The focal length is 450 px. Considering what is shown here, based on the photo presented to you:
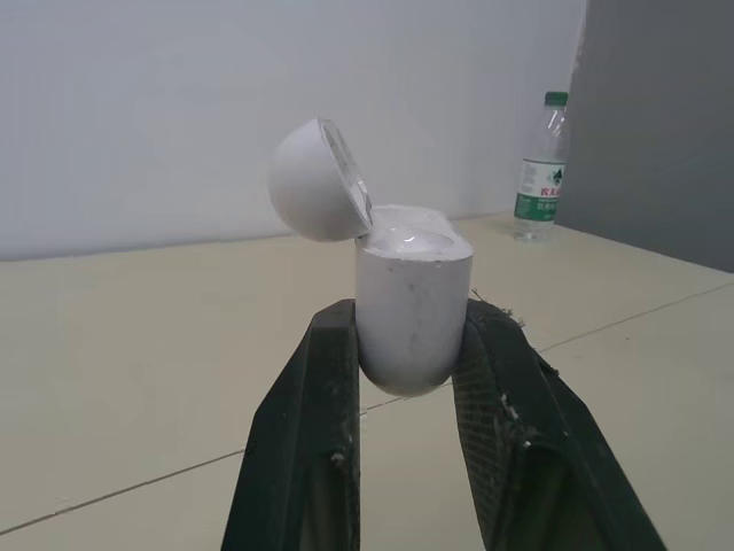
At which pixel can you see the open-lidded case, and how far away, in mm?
(413, 310), 75 mm

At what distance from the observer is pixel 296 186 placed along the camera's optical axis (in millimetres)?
70

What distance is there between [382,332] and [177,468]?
216 mm

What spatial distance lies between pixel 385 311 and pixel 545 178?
26.63 inches

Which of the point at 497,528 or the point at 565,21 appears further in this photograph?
the point at 565,21

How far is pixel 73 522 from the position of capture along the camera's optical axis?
0.21 m

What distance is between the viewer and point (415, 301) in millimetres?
74

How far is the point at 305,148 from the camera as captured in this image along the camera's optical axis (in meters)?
0.07

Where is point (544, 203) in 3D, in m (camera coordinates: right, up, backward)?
(0.272, 0.111, -0.691)

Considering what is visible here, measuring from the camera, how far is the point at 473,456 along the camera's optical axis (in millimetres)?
73

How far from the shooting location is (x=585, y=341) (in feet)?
1.31

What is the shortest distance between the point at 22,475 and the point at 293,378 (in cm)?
24.9

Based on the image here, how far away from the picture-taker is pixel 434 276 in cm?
7.4

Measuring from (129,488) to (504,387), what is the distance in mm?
235

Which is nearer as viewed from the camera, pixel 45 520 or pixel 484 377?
pixel 484 377

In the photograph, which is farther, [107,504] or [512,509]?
[107,504]

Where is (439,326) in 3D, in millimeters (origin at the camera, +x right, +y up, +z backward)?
(12, -9, -77)

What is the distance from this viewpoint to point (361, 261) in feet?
0.26
